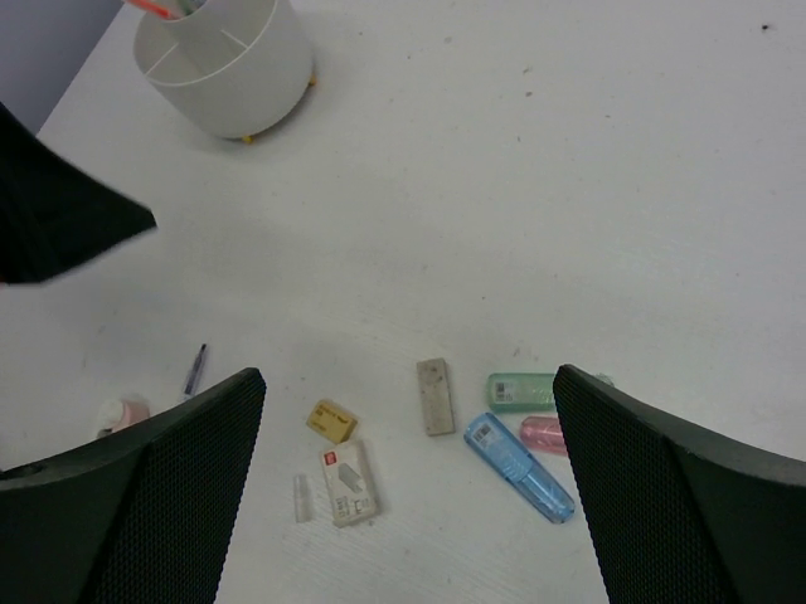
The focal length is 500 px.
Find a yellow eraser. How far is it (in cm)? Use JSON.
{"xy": [331, 418], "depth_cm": 37.0}
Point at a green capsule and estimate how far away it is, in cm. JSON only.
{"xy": [519, 390], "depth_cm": 34.0}
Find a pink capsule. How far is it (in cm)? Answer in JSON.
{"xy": [540, 433], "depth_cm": 33.1}
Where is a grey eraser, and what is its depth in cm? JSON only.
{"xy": [435, 394], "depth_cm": 35.9}
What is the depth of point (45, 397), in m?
0.463
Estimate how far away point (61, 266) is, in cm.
24.1
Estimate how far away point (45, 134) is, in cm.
59.7
